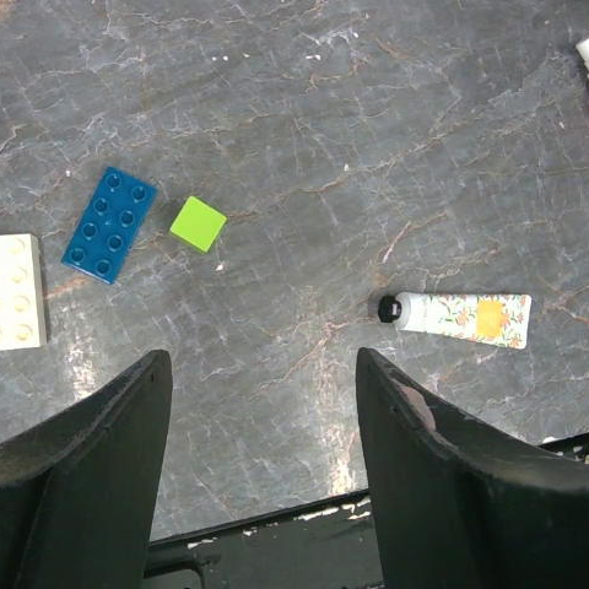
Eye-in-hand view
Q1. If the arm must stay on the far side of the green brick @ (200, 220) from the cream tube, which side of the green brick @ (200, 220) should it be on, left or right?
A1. Left

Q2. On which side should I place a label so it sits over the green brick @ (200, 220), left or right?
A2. Left

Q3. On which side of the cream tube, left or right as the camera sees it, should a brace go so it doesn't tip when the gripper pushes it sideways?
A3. Right

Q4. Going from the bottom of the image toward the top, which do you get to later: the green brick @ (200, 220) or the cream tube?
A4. The green brick

